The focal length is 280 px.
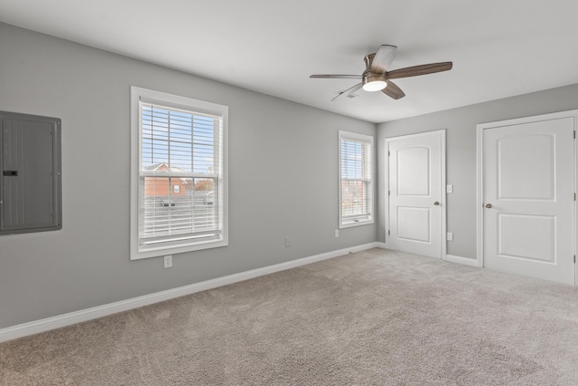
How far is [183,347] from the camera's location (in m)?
2.05

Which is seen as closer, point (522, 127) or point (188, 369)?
point (188, 369)

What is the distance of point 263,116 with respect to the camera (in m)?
3.74

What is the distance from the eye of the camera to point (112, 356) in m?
1.94

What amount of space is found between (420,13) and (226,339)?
2.83 m

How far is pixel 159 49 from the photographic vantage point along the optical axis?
100 inches

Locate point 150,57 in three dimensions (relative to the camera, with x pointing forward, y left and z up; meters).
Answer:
(2.71, 1.34, 1.31)

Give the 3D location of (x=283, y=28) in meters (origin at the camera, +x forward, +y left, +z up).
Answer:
(2.23, 0.05, 1.31)

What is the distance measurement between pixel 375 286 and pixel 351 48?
2569 millimetres

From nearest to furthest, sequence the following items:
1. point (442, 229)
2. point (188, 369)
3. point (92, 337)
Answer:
point (188, 369) < point (92, 337) < point (442, 229)

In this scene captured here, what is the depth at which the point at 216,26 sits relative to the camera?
2195mm

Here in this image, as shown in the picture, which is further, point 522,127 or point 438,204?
point 438,204

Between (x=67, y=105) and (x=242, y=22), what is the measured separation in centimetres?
166

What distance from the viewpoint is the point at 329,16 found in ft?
6.83

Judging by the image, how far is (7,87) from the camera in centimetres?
213

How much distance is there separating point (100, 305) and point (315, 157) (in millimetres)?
3257

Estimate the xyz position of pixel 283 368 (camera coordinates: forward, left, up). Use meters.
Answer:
(1.82, 0.03, -1.14)

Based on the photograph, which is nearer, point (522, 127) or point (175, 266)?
point (175, 266)

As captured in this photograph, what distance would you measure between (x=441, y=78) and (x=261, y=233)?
286 centimetres

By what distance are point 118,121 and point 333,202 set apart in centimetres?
321

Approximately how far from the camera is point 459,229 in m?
4.34

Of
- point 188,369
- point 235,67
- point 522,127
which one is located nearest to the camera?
point 188,369

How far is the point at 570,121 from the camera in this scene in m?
3.40
